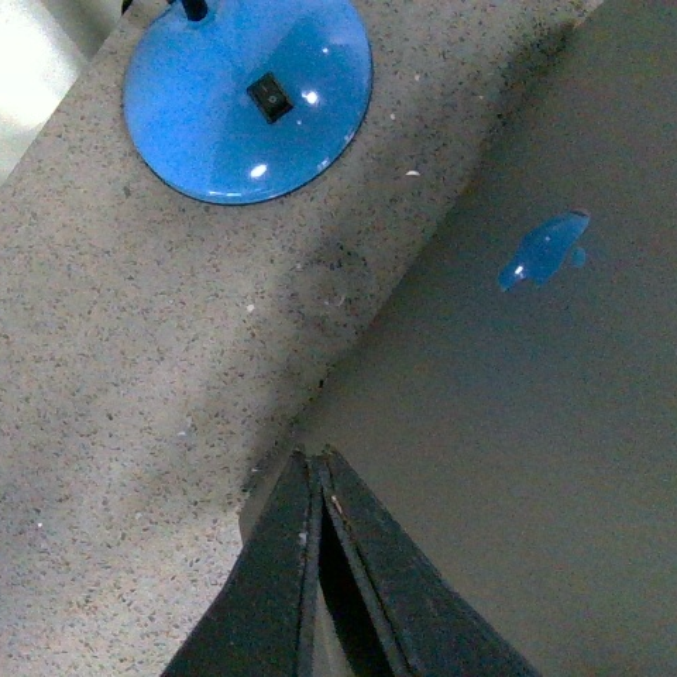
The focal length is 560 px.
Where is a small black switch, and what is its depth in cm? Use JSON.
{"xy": [265, 90], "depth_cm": 27.7}
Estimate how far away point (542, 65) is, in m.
0.284
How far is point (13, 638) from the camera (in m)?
0.299
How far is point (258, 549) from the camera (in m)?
0.072
